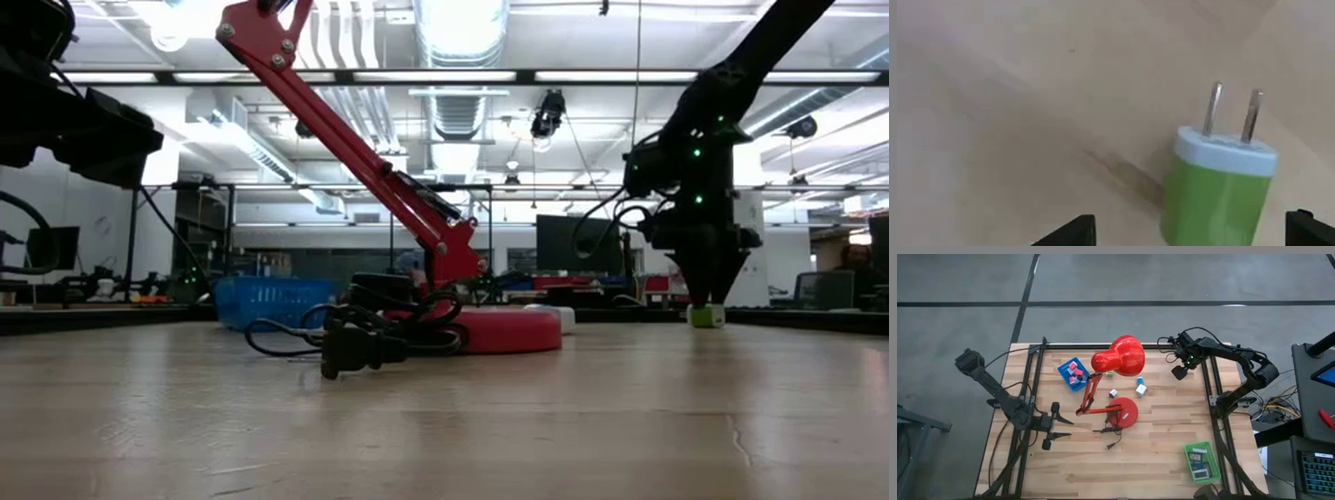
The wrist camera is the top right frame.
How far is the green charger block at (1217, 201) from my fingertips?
approx 1.5 centimeters
